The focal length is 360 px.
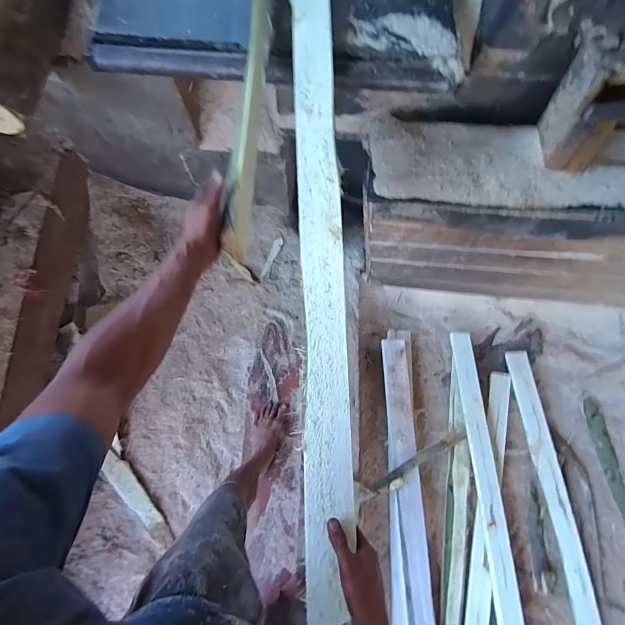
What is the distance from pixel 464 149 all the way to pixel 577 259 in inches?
21.86

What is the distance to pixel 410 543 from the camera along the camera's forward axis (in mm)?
1263

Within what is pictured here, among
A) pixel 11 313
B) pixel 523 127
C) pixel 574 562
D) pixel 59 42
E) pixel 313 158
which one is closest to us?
pixel 313 158

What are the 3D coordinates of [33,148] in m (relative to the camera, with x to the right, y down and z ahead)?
(-0.814, -0.481, 1.062)

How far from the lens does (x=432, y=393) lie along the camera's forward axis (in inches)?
59.27

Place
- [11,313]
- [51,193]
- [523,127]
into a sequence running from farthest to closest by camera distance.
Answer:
[51,193] > [11,313] > [523,127]

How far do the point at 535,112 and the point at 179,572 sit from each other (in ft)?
4.10

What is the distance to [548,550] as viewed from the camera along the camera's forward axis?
128.9cm

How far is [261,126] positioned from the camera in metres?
1.06

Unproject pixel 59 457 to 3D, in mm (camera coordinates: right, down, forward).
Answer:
(-174, 99, 256)

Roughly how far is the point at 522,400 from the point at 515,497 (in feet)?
1.18

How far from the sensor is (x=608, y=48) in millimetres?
676

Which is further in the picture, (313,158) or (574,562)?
(574,562)

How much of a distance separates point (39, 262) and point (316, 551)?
1112mm

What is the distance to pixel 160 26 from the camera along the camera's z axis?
728 mm

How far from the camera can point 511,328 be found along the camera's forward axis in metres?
1.52

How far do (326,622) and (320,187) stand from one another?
0.65m

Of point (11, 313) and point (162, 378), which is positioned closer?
point (11, 313)

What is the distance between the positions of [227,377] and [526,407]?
1.18 metres

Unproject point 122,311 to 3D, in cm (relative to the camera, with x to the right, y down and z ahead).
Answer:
(-22.1, -0.2, 42.6)

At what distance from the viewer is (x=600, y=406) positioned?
4.770 ft

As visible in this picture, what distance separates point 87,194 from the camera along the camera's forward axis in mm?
1251

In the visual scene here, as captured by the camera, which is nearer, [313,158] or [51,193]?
[313,158]
